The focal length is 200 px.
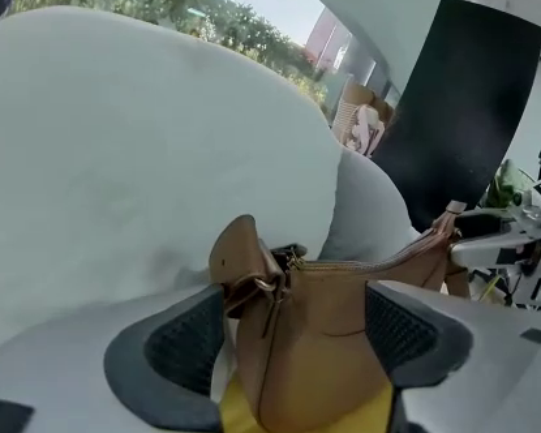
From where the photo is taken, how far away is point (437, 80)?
0.35m

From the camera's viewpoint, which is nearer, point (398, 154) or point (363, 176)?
point (363, 176)

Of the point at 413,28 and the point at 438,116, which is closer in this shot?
the point at 438,116

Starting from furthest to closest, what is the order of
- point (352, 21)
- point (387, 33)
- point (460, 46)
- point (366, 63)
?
point (366, 63)
point (387, 33)
point (352, 21)
point (460, 46)

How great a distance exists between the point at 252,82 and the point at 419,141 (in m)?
0.53

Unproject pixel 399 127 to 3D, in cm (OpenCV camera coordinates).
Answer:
(38.7, -26.4, 47.1)

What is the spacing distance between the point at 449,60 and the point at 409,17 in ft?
1.81

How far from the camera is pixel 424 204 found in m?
0.47

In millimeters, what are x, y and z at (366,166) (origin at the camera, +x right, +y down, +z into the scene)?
(175, -89, 319)

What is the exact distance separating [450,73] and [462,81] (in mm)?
42

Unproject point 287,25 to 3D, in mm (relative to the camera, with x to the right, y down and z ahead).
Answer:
(40, -710, 527)

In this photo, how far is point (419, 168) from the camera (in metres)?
0.46

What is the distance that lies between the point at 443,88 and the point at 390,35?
45.5 centimetres

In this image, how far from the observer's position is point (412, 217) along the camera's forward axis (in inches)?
19.83

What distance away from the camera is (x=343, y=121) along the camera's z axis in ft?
2.13

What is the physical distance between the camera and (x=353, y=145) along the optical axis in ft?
2.05

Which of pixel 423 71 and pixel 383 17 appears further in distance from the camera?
pixel 383 17

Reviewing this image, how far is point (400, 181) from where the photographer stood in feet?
1.66

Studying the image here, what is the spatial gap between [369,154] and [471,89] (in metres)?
0.38

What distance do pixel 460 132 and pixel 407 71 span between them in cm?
72.7

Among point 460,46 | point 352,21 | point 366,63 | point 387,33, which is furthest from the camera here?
point 366,63

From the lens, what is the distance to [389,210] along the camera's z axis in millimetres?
315

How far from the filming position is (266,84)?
181 mm
